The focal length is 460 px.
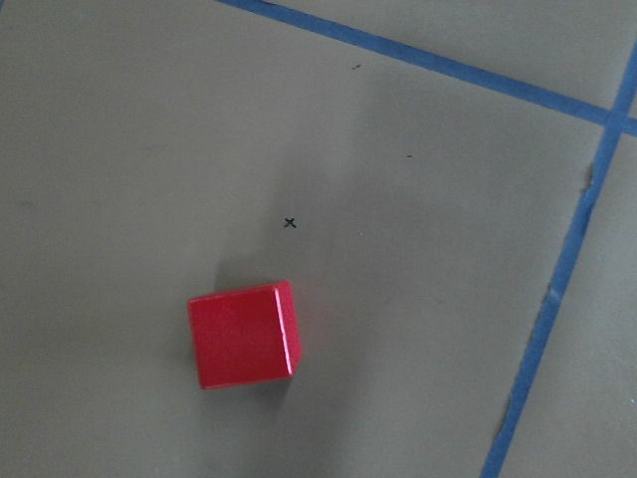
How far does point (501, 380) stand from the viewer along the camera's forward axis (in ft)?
0.915

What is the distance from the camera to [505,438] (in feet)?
0.913

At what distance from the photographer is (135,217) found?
29.6 centimetres

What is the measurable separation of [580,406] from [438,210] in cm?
14.5

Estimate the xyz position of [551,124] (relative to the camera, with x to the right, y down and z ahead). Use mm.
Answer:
(141, -68, 280)

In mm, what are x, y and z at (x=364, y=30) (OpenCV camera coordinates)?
(28, -130, 289)

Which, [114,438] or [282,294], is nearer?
[282,294]

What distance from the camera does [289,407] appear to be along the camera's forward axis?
288mm

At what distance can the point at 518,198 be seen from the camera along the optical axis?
0.280 meters

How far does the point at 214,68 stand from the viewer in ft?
0.966

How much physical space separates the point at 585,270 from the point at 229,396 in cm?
23.2

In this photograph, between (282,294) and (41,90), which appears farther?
(41,90)

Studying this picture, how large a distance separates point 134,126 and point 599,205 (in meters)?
0.294

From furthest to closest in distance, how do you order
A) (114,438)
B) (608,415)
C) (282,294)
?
(114,438)
(608,415)
(282,294)

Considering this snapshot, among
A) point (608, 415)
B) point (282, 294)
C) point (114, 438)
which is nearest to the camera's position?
point (282, 294)

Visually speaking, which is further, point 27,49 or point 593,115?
point 27,49

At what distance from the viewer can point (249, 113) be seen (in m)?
0.292

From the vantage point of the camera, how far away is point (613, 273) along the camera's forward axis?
0.276 m

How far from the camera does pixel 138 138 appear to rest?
297mm

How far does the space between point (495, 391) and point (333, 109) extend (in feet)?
0.656

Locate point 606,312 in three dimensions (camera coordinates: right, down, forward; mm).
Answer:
(172, 45, 276)

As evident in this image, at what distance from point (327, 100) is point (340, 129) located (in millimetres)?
21

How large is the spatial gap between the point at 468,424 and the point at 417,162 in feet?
0.534
